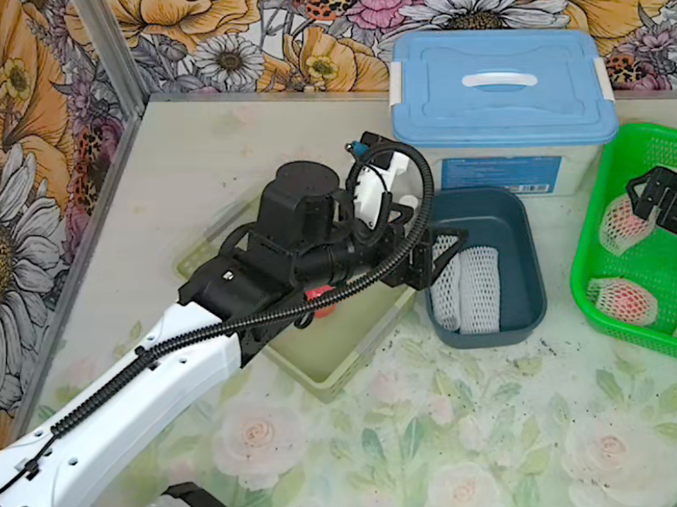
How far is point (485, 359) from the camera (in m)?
0.916
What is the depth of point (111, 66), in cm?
119.0
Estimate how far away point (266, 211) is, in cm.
57.1
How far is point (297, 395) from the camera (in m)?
0.884
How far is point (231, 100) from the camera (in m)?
1.278
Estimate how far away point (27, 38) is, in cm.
94.0
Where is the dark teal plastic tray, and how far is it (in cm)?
(497, 219), 104.6 cm
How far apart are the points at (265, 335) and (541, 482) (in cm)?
45.8
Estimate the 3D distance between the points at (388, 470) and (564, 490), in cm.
21.8
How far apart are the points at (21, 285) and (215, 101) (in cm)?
46.9
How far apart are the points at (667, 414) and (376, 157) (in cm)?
55.0
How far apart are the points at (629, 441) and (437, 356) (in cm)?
26.9
